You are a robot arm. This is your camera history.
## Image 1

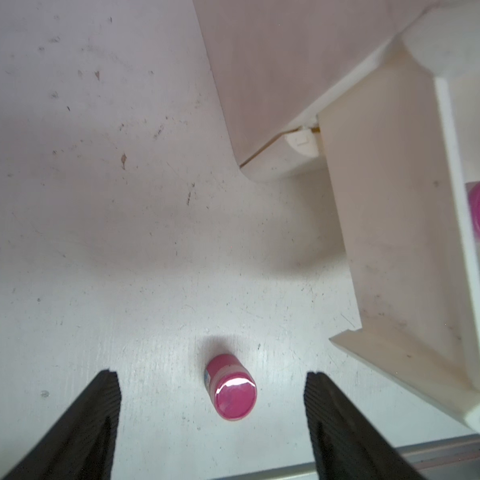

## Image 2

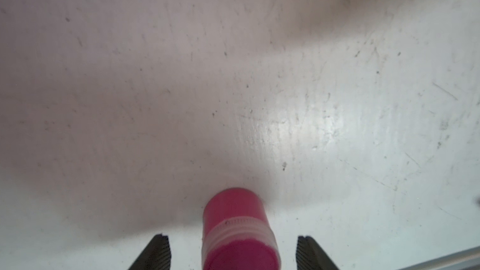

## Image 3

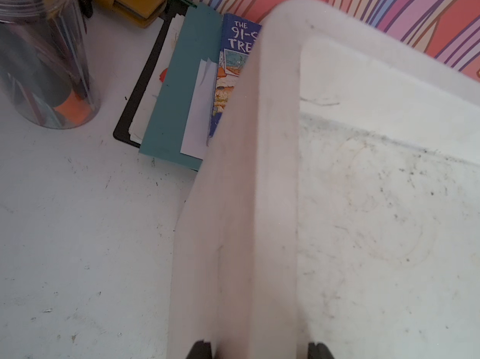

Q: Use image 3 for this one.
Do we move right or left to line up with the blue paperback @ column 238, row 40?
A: left
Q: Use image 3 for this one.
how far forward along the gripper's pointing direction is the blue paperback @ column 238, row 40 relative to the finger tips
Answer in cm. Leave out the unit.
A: 37.0
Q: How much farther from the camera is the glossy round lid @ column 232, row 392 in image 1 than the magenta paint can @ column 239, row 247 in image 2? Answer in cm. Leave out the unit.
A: 10.9
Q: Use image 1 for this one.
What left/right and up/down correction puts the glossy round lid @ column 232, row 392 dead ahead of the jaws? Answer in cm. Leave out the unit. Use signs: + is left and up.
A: [-0.9, -9.3]
